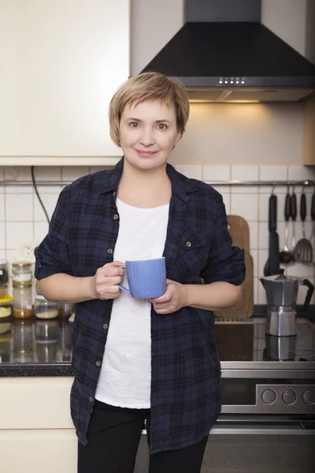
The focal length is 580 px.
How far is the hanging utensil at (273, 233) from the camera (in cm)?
231.1
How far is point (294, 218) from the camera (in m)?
2.307
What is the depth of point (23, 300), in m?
2.211
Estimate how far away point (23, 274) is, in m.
2.232
